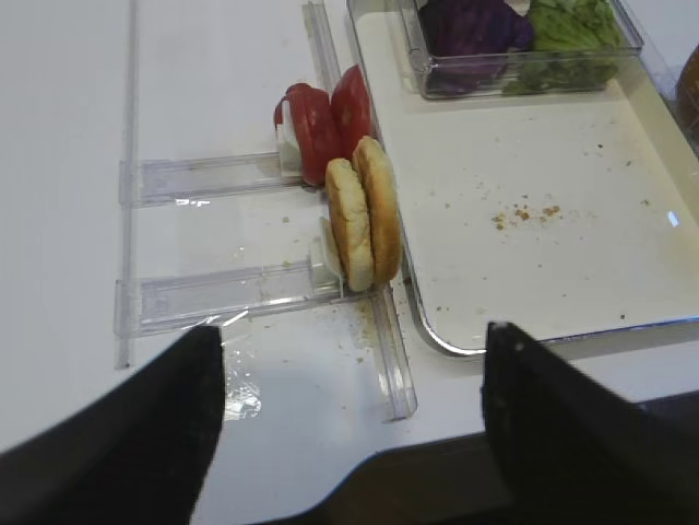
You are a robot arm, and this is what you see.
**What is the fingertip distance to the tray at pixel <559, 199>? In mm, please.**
354 mm.

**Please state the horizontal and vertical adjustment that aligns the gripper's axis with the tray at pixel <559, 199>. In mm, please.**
Right 169 mm and down 59 mm.

